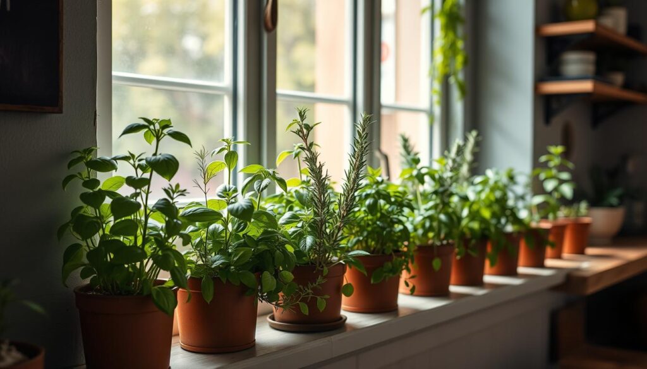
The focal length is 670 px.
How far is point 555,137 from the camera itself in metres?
2.83

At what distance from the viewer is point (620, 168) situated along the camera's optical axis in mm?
3277

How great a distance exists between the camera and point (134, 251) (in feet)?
3.62

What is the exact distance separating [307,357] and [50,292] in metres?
0.51

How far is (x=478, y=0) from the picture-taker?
8.94 feet

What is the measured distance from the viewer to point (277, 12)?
175 centimetres

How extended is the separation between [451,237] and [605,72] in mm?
1579

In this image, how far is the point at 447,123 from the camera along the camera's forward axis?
2.62 m

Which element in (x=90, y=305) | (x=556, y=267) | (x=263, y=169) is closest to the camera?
(x=90, y=305)

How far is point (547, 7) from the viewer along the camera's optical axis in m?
2.76

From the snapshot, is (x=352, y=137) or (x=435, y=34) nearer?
(x=352, y=137)

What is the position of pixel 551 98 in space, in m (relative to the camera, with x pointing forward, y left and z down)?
(2.72, -0.93, -0.35)

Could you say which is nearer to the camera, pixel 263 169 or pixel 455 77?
pixel 263 169

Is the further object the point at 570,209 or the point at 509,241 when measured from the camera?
the point at 570,209

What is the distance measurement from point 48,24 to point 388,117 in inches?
53.8

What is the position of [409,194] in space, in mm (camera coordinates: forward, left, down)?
(2066, -267, 31)

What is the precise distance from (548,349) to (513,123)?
0.88 metres

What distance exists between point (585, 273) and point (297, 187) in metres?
1.19

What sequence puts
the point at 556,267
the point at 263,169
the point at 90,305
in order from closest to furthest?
the point at 90,305 → the point at 263,169 → the point at 556,267

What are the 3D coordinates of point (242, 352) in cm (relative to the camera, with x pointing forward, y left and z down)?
(131, 16, 33)

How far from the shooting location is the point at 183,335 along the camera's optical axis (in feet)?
4.38

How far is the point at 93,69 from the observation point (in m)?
1.25

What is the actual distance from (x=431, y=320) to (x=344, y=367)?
0.32 meters
